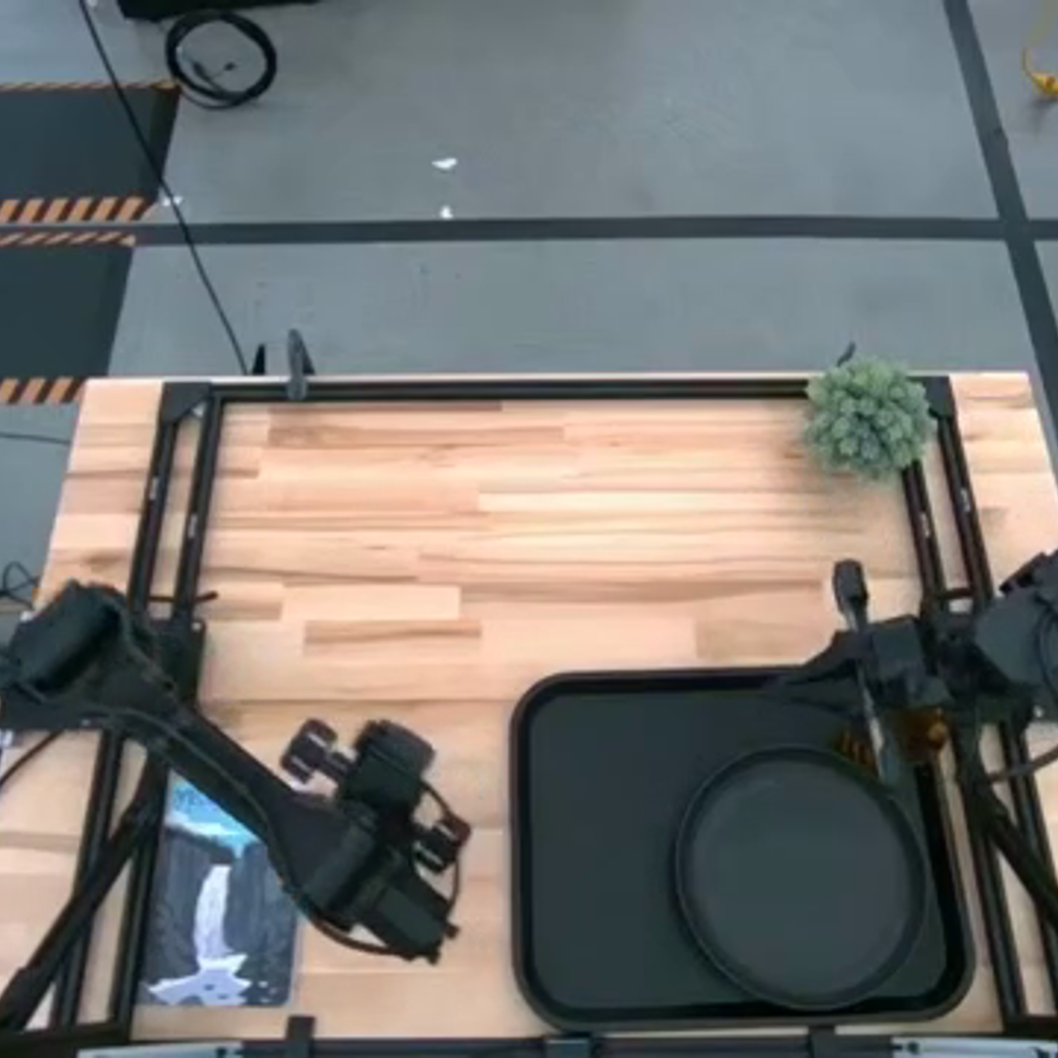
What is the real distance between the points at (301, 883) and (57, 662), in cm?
23.0
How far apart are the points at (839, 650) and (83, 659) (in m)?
0.563
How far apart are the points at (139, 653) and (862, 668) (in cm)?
54.3
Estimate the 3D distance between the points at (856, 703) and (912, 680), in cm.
7.3
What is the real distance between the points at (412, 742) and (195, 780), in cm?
20.9
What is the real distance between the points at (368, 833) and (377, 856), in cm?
2.0
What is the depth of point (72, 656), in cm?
65.9
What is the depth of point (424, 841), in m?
0.835
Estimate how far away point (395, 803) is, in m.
0.800
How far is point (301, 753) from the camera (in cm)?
83.8
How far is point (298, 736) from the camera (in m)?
0.836
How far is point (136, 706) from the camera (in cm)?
62.5
